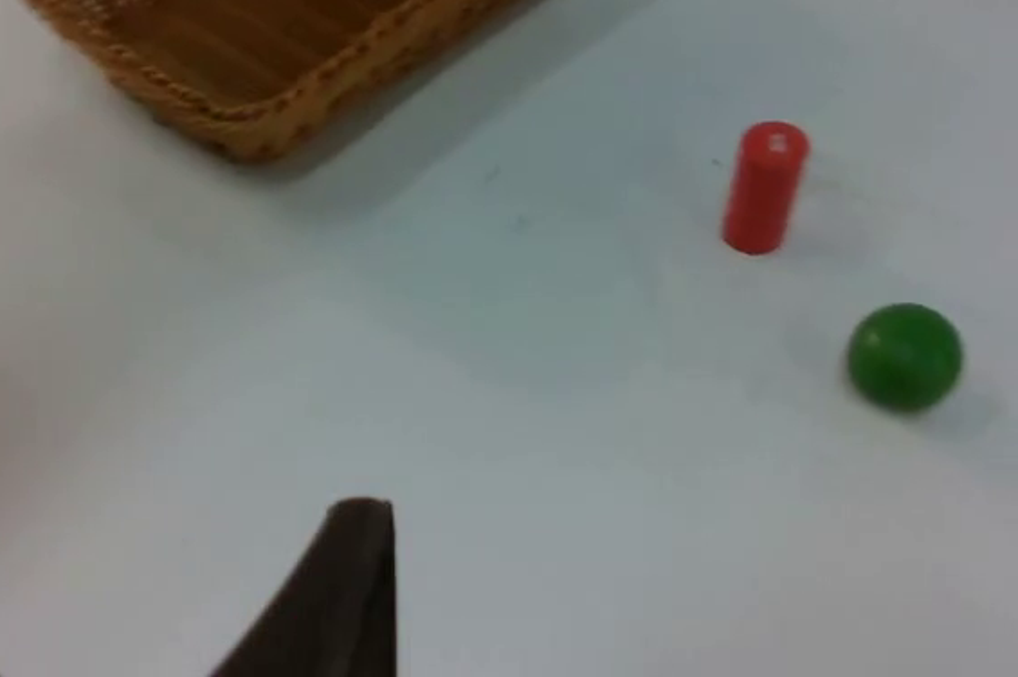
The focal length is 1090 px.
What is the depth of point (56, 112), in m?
0.588
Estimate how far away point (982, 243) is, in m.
0.504
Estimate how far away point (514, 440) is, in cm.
44.1
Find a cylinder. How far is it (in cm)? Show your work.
Pixel: (763, 188)
Edge pixels: (743, 253), (783, 120)
Span in the image = sqrt((783 - 743)^2 + (253 - 120)^2) = 139 px
Actual span: about 6.4 cm
Distance from the camera = focal length * actual span / span in the image = 1090 * 6.4 / 139 = 50.2 cm
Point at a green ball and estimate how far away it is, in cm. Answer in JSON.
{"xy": [903, 355], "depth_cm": 42.7}
